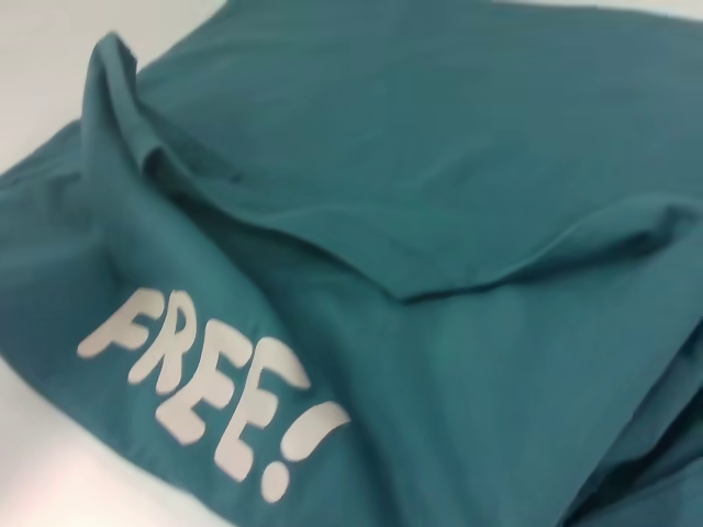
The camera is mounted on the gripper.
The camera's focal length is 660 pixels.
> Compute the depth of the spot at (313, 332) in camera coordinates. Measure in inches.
12.4 inches
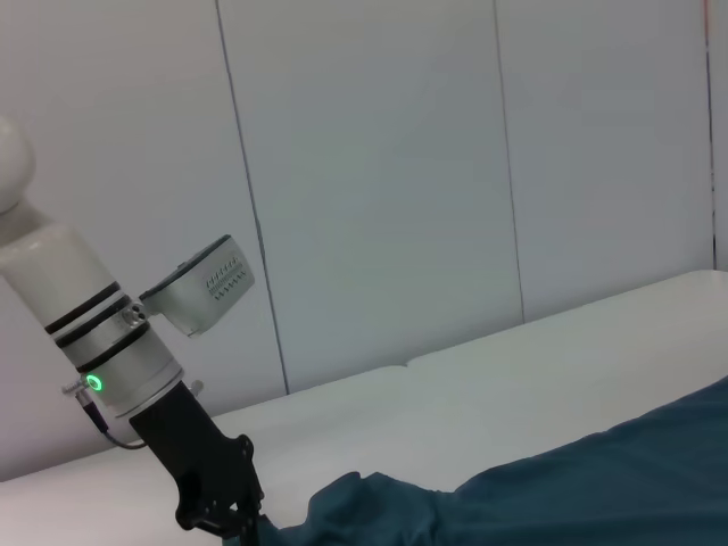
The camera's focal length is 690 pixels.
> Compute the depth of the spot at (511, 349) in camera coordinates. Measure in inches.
37.3 inches
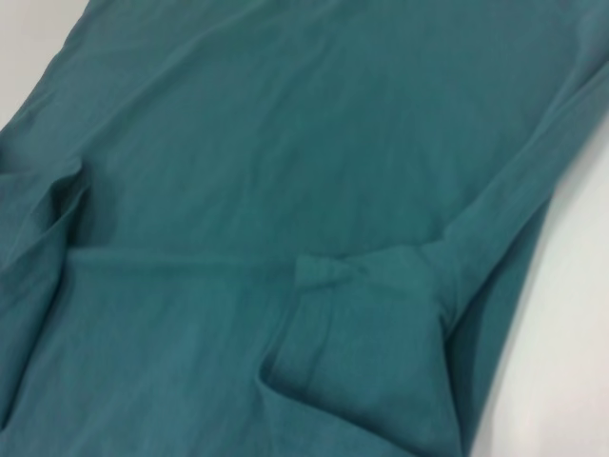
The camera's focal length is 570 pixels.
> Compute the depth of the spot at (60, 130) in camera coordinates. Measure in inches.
18.9 inches
